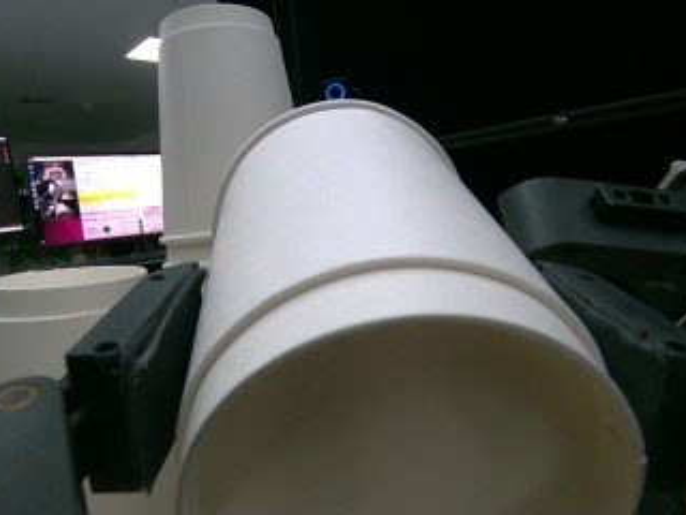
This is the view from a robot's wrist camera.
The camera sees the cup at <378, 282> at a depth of 6 centimeters.
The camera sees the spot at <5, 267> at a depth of 178 centimeters.
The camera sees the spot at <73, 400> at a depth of 7 centimeters.
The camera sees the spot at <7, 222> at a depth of 168 centimeters.
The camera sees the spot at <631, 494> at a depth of 7 centimeters.
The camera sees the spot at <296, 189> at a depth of 8 centimeters.
